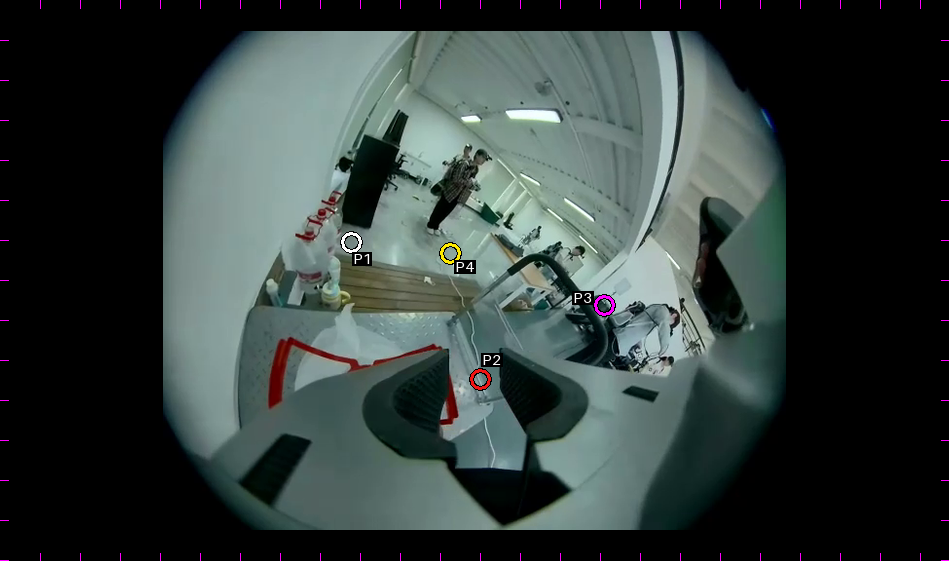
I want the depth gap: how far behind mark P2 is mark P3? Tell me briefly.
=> Roughly 8.5 feet farther from the camera.
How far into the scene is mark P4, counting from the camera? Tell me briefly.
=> 8.2 feet from the camera.
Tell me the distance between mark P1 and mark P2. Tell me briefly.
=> Looks like 5.8 feet.
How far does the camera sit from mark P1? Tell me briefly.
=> Somewhere near 4.3 feet.
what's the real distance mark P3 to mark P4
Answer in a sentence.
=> That's roughly 14.3 feet.
